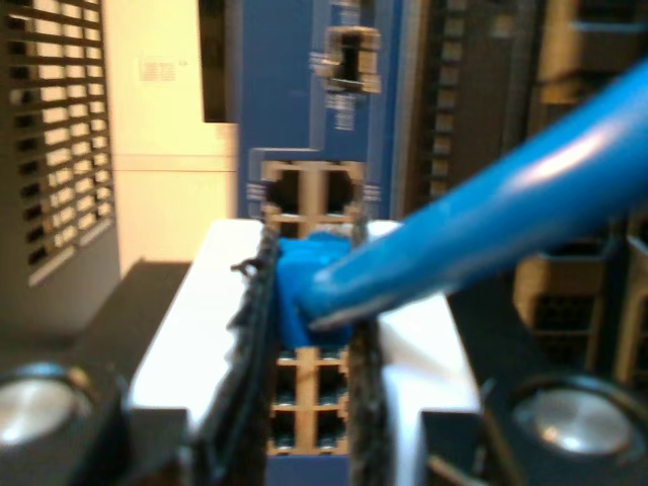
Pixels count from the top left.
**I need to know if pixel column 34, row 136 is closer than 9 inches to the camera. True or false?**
False

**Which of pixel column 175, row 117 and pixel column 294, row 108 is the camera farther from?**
pixel column 175, row 117

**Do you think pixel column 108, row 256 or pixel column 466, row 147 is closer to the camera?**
pixel column 466, row 147

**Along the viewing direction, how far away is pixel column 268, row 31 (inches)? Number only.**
6.1

